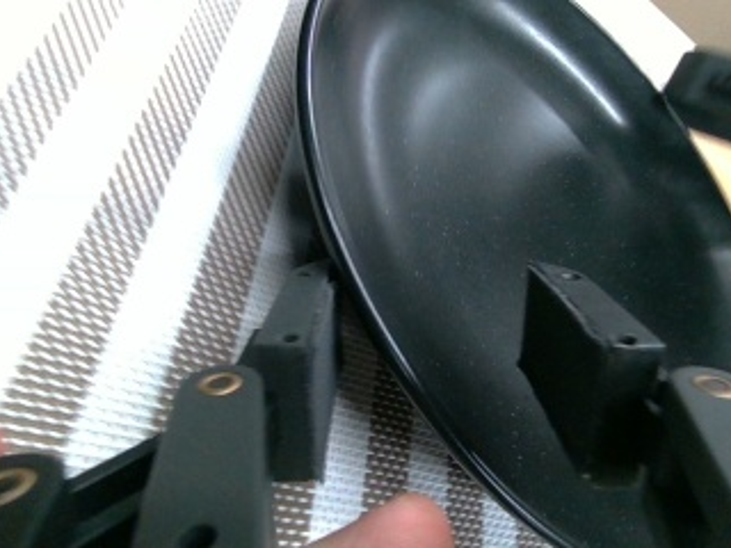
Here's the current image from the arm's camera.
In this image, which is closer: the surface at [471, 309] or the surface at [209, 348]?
The surface at [209, 348]
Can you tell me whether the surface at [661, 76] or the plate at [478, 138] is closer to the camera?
The plate at [478, 138]
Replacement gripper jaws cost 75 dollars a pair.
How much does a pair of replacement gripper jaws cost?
75 dollars
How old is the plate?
Can't tell from the photo.
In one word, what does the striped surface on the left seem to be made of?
Fabric
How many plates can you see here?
There is one plate.
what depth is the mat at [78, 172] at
0.100 metres
